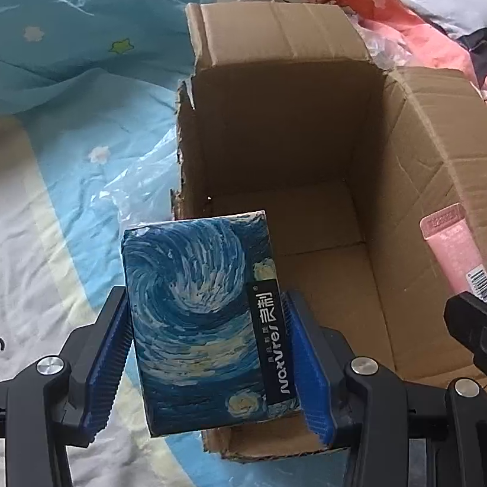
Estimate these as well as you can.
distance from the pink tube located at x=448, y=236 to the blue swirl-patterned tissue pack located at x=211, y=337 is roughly 9.5 cm
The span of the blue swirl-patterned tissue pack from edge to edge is 4.3 cm.
